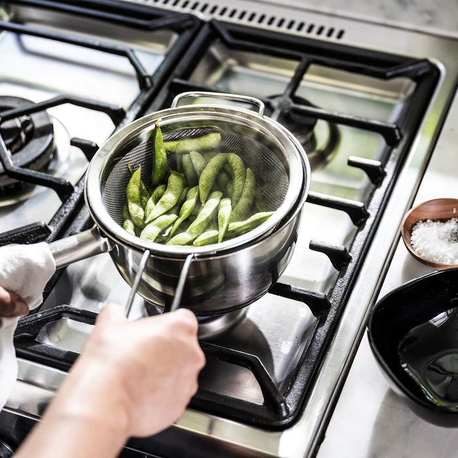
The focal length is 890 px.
Depth comparison of the green soybean pod at (158, 158) and the stainless steel saucepan: the farther is the green soybean pod.
The distance from the camera to the cast iron grate at (356, 211) is 84.1 centimetres.
Judging by eye, the mesh colander basket is 82.2 centimetres from the camera.
Of the pair pixel (47, 123) and pixel (208, 174), the one farther out is pixel (47, 123).
In the real scene, the stainless steel saucepan at (207, 263) and the mesh colander basket at (191, 123) are separated by 17.3 centimetres, point to point.
The photo places pixel (425, 65) at a depth of 99.4 centimetres.
The camera is separated from pixel (320, 307) by 78.1 centimetres.
From the cast iron grate at (356, 211) to the green soybean pod at (158, 158) it is 19.3 centimetres.
